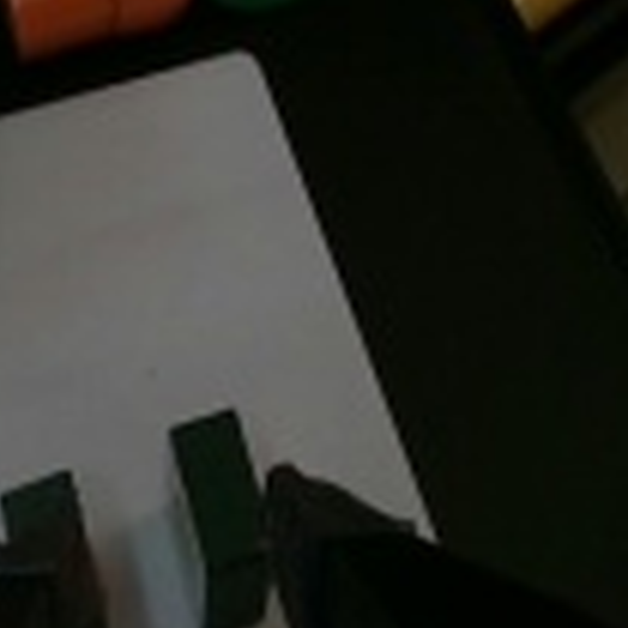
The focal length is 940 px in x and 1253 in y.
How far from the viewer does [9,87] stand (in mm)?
369

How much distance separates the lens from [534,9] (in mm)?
662

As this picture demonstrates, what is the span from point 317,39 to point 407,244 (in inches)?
3.53

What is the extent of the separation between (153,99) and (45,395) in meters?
0.112

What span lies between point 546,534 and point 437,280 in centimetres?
8.0

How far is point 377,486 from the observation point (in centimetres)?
30.5

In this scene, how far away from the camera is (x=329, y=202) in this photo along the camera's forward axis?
1.186 ft

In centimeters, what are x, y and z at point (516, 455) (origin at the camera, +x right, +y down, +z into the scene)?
(6.5, 3.5, 31.9)

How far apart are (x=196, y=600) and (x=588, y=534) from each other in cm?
12.7

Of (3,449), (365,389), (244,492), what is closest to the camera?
(244,492)

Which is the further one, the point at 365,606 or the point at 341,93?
the point at 341,93

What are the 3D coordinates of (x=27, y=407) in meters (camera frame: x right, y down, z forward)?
(-0.095, 0.023, 0.301)

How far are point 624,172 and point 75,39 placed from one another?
59.8 centimetres

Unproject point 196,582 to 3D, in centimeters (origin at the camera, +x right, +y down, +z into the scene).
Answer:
(-3.3, 5.7, 25.9)

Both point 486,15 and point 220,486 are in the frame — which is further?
point 486,15

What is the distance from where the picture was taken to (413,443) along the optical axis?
31.6 cm

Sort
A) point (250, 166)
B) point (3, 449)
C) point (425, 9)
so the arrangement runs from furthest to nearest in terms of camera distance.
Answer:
point (425, 9) → point (250, 166) → point (3, 449)

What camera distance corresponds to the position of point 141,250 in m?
0.337

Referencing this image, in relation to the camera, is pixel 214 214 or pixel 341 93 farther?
pixel 341 93

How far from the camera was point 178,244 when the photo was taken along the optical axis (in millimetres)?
340

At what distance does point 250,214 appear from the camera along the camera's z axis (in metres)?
0.351

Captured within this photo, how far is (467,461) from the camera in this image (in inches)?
12.41

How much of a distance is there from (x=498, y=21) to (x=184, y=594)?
0.245 meters
